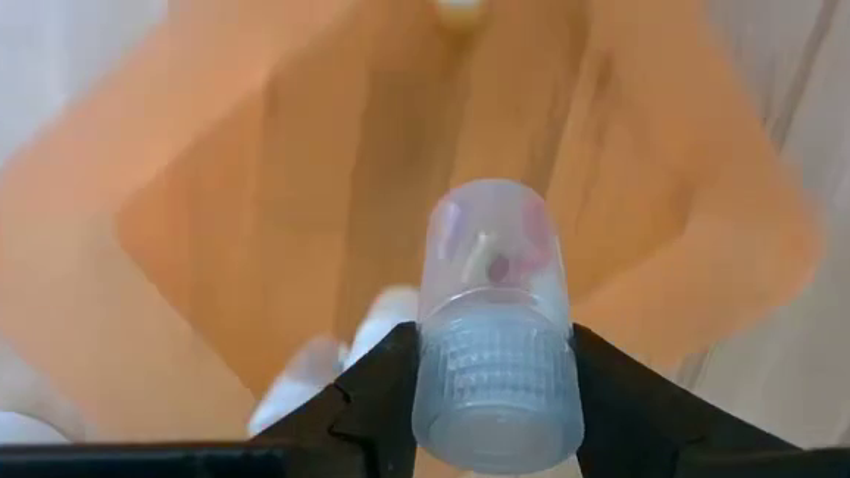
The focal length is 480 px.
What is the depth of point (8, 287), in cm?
24.5
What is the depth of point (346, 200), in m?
0.227
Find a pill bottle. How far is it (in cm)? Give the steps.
Pixel: (494, 331)
Edges: (418, 327), (571, 327)
Apparent size = 571 - 418 = 153 px
Actual size ≈ 3.2 cm
Distance = focal length · actual size / apparent size = 480 · 3.2 / 153 = 10.0 cm
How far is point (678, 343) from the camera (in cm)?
24.2
